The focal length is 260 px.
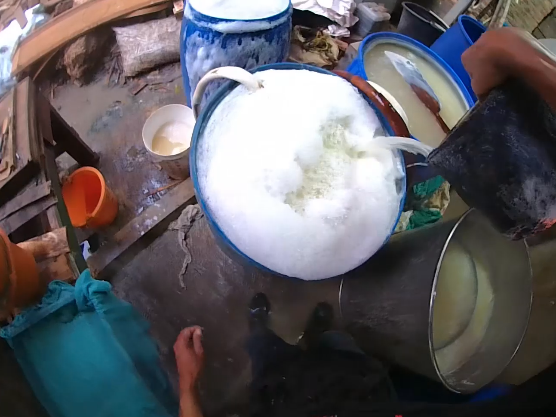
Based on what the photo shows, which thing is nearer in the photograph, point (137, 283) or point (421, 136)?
point (421, 136)

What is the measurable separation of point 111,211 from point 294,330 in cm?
121.1

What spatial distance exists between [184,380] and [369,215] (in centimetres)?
57.7

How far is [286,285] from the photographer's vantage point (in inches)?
56.87

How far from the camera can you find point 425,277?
763 millimetres

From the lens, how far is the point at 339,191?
60.7 cm

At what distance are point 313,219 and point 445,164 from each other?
0.968 feet

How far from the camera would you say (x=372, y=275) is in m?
1.115

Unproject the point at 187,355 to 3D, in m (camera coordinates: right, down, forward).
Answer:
(-0.214, 0.341, 0.515)

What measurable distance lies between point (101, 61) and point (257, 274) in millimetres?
2070

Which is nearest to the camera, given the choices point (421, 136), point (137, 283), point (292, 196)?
point (292, 196)

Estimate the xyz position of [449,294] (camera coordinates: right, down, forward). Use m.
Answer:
(0.763, 0.391, 0.947)

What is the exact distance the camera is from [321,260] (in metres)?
0.533

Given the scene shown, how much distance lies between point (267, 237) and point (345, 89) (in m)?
0.457

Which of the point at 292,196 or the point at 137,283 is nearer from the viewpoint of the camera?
the point at 292,196

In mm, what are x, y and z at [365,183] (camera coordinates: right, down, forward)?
(210, -59, 608)

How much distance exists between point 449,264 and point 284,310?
904 mm

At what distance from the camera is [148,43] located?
4.859 ft

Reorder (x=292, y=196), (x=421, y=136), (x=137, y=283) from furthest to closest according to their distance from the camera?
1. (x=137, y=283)
2. (x=421, y=136)
3. (x=292, y=196)

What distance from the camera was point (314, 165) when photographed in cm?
60.4

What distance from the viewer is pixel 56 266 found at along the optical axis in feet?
2.057

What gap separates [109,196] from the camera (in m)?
1.215
